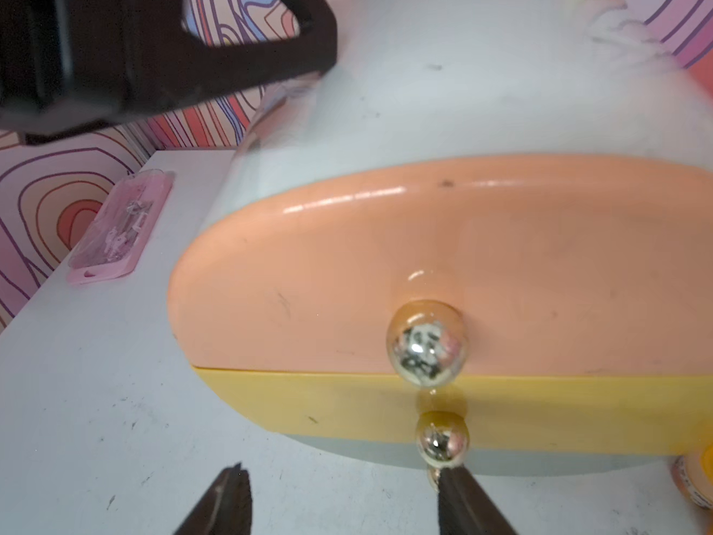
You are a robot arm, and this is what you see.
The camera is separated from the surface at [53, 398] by 16 in.
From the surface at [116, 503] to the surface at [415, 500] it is 11 in.
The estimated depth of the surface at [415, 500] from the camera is 10 in.
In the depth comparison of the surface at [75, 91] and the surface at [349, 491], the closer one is the surface at [75, 91].
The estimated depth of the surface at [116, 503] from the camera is 12 in.
